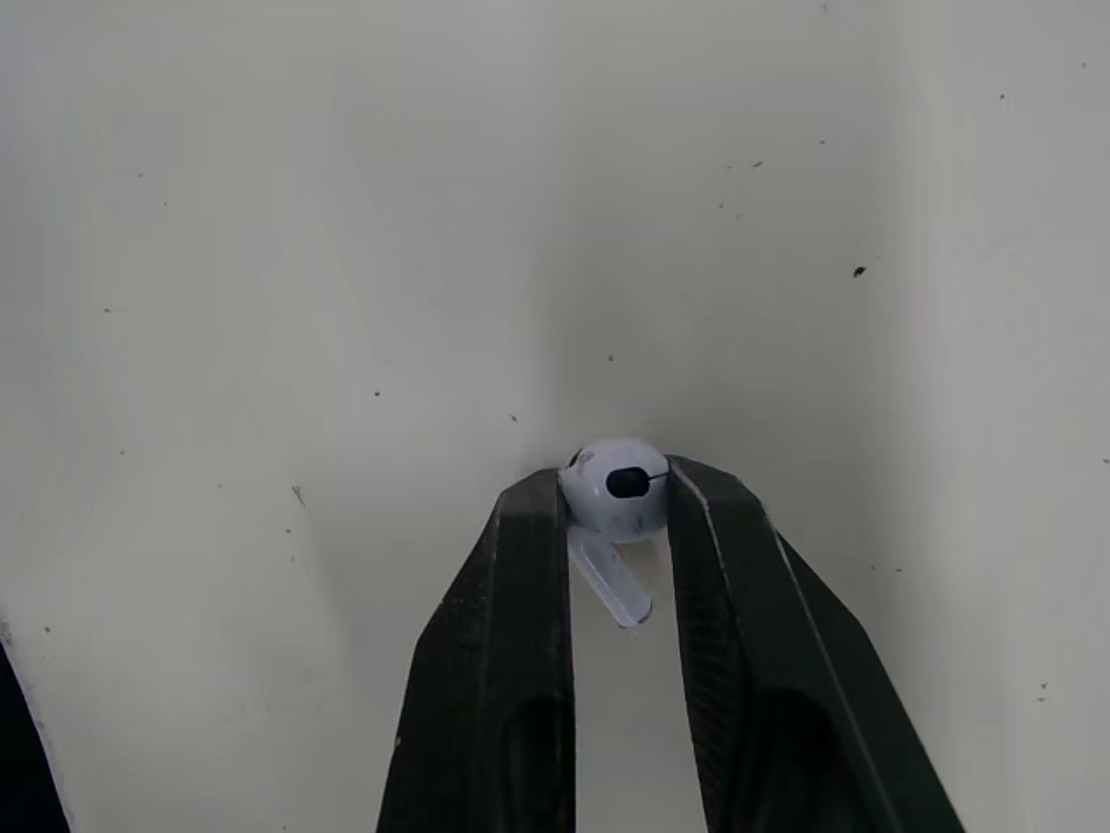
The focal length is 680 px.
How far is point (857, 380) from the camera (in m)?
0.104
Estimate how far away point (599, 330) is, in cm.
10.1
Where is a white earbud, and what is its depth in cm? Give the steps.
Position in the image: (614, 481)
Edge pixels: (606, 605), (616, 440)
Size in the image = sqrt((616 - 606)^2 + (605 - 440)^2) = 165 px
Real size: about 2.4 cm
Depth = focal length * real size / size in the image = 680 * 2.4 / 165 = 9.9 cm
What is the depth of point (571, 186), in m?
0.096
